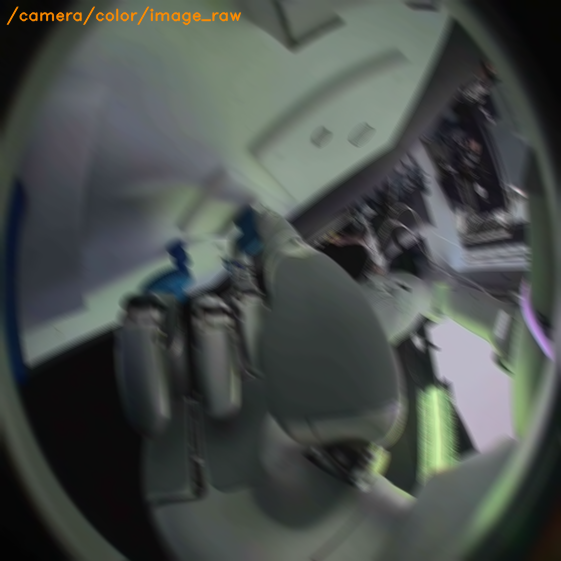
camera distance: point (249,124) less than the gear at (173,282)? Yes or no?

yes

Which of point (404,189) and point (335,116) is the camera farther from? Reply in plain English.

Between point (404,189) and point (335,116), the more distant from the lens is point (404,189).

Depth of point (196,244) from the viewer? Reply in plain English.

The distance from the camera to point (196,244) is 14 cm.

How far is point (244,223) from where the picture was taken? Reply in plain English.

Point (244,223) appears at a camera distance of 13 cm.

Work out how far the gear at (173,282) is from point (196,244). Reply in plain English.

The actual distance between the gear at (173,282) and point (196,244) is close to 4 cm.

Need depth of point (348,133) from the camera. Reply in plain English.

Judging by eye, point (348,133) is 10 cm from the camera.

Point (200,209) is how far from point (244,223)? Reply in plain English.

The straight-line distance between point (244,223) and point (200,209) is 4 cm.

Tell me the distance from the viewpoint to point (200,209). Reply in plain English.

In camera coordinates, point (200,209) has a depth of 9 cm.

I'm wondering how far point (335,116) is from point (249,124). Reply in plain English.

From point (249,124) to point (335,116) it is 6 cm.

